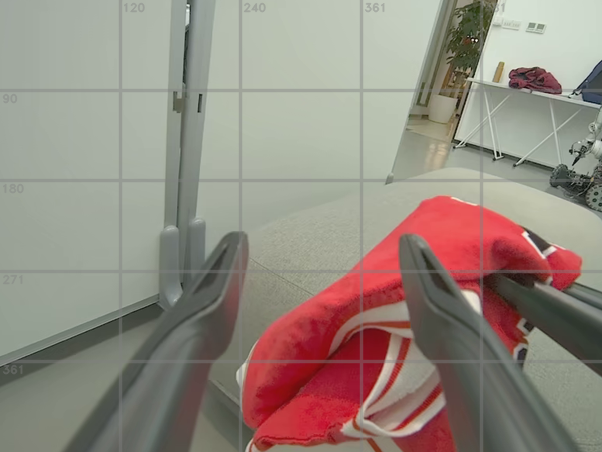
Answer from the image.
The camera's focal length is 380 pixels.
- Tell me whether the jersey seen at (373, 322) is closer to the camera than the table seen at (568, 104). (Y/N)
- Y
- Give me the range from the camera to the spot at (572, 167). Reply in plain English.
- Roughly 305.7 centimetres from the viewpoint.
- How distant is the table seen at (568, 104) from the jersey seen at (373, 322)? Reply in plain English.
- The distance is about 425.1 centimetres.
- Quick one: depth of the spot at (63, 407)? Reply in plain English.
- I'd estimate 62.3 centimetres.
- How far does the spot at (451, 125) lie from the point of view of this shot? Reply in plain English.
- Around 458.0 centimetres.
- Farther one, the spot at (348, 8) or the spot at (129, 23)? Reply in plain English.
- The spot at (348, 8), it's more distant.
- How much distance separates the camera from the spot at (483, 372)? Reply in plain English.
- Roughly 6.3 centimetres.
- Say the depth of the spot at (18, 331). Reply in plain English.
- The depth is 60.7 centimetres.
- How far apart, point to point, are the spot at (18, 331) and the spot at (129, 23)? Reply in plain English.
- They're about 51.6 centimetres apart.
